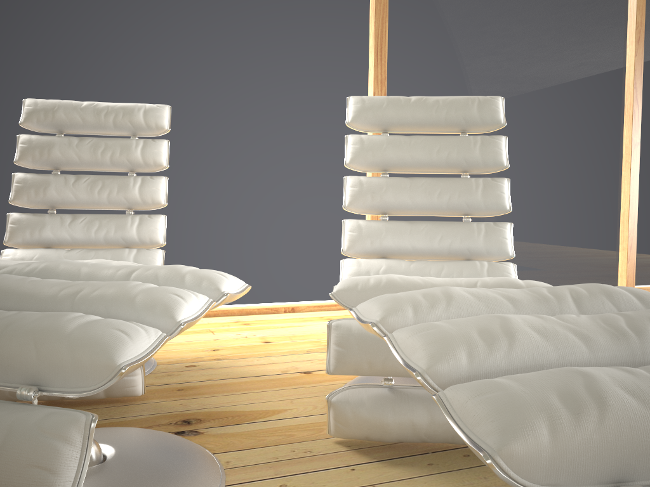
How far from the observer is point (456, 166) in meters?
1.95

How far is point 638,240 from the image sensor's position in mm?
3800

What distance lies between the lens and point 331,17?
2.97 metres

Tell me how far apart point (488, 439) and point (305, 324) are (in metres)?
2.15

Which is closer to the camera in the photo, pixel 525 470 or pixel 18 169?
pixel 525 470

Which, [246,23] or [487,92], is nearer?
[246,23]

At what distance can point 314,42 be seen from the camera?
9.65 feet

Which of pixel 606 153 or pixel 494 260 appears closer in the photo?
pixel 494 260

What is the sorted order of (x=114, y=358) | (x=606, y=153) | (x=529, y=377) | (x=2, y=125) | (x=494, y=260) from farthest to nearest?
(x=606, y=153) → (x=2, y=125) → (x=494, y=260) → (x=114, y=358) → (x=529, y=377)

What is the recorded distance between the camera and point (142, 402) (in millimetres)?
1586

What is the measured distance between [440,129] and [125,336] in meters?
1.50

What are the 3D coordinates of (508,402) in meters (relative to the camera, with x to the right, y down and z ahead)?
(0.18, 0.17, 0.54)

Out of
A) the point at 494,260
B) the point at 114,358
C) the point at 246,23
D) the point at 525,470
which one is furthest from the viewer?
the point at 246,23

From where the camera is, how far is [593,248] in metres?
3.66

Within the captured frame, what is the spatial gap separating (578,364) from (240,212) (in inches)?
89.7

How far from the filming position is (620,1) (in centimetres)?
365

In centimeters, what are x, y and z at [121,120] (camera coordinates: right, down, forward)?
(-81, -42, 223)

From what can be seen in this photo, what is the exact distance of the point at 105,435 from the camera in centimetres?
121

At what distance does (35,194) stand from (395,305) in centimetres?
173

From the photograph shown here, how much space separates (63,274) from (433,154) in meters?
1.24

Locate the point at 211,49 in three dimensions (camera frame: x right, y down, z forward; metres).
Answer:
(-0.56, -0.87, 2.76)

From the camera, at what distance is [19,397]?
768 millimetres

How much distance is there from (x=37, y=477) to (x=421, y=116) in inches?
64.8
